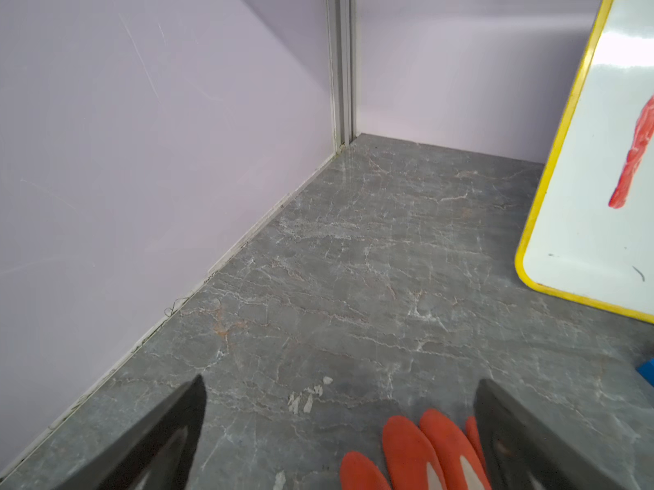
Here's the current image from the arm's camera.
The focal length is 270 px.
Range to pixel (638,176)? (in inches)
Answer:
7.3 inches
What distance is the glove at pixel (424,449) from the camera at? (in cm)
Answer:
16.0 centimeters
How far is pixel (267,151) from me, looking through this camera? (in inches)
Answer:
14.8 inches
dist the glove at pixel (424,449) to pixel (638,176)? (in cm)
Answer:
22.1 centimeters
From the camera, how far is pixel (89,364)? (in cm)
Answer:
23.9 centimeters
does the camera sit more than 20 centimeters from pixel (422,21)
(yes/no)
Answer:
yes
